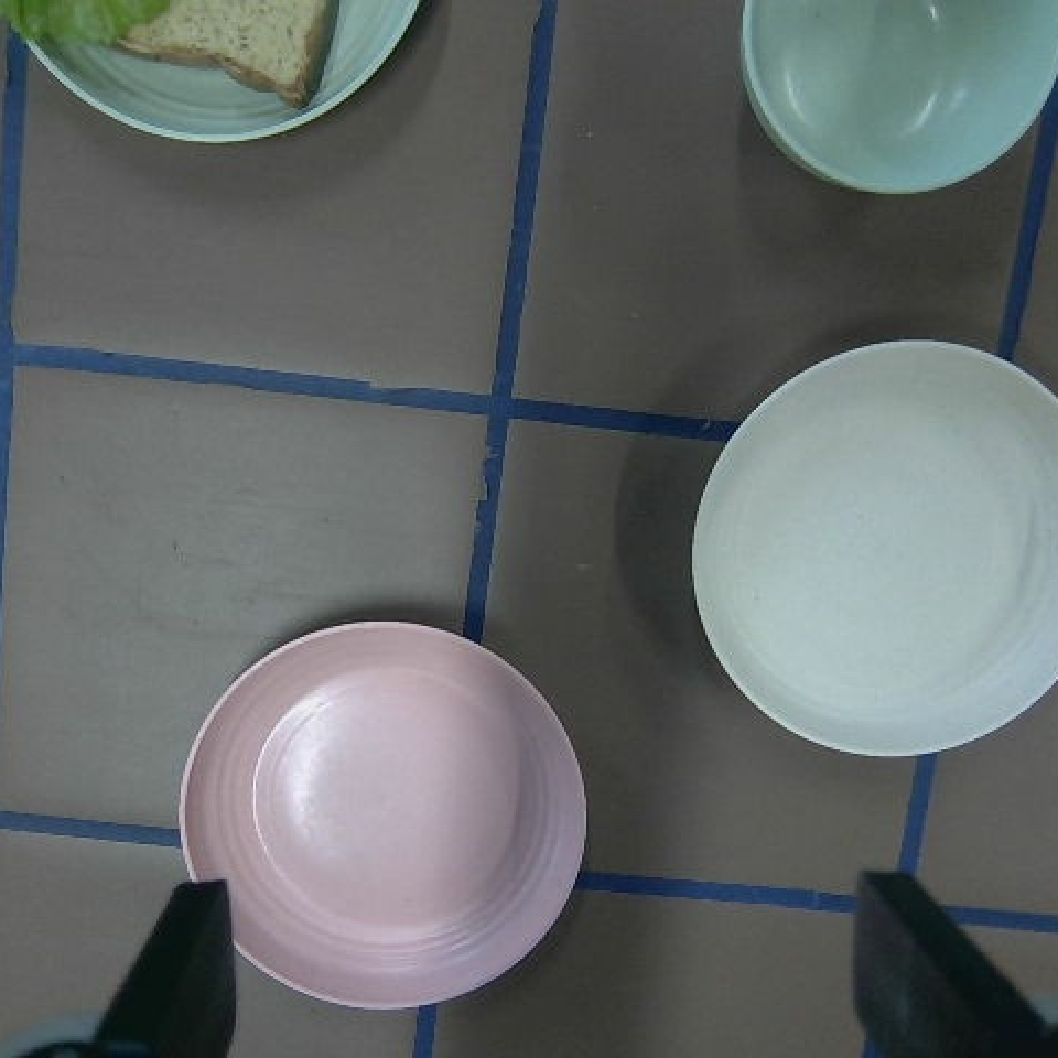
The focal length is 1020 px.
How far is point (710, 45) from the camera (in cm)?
48.0
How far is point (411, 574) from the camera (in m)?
0.52
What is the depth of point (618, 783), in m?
0.53
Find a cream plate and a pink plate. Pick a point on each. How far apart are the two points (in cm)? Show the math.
Cream plate: pixel (902, 547), depth ~ 51.0 cm
Pink plate: pixel (382, 812), depth ~ 53.3 cm
Difference across the image ~ 29.5 cm
Depth difference = 53.3 - 51.0 = 2.3 cm
Straight-line distance = sqrt(difference across the image**2 + depth difference**2) = sqrt(29.5**2 + 2.3**2) = 29.6 cm
